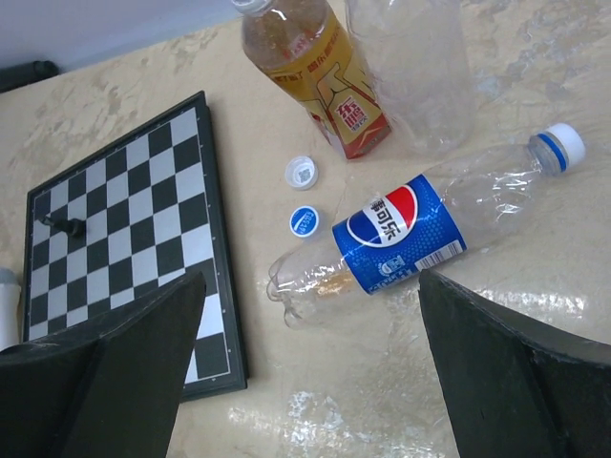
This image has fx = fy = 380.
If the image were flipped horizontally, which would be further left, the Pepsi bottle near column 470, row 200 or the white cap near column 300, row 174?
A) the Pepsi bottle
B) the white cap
A
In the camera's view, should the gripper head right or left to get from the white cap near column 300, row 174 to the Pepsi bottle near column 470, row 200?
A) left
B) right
B
